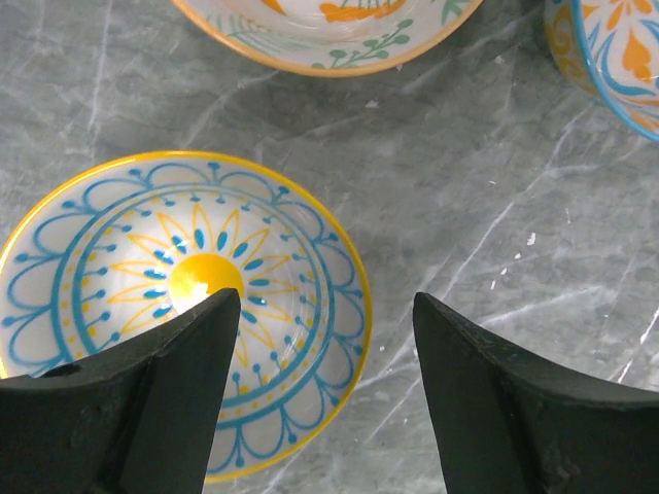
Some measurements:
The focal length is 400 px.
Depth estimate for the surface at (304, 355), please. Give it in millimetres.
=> roughly 170 mm
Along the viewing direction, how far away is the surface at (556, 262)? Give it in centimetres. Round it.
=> roughly 21 cm
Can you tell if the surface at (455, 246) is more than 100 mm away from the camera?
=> yes
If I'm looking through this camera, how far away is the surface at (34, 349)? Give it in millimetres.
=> roughly 136 mm
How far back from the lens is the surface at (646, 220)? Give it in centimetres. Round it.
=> roughly 22 cm
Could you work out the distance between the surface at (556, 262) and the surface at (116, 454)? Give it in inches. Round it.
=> roughly 9 in
